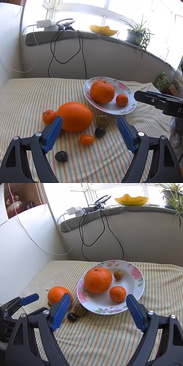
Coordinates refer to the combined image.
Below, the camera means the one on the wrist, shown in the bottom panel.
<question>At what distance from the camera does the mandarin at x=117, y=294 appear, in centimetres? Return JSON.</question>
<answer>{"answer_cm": 17.8}</answer>
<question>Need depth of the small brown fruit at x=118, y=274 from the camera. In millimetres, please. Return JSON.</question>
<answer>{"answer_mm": 232}</answer>
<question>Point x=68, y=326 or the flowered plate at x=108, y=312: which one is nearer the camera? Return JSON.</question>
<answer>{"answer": "flowered plate at x=108, y=312"}</answer>
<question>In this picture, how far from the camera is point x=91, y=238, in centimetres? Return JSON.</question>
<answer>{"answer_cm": 48.7}</answer>
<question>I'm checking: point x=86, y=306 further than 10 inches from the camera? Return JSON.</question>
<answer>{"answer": false}</answer>
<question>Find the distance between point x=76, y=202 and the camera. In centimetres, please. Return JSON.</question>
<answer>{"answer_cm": 70.4}</answer>
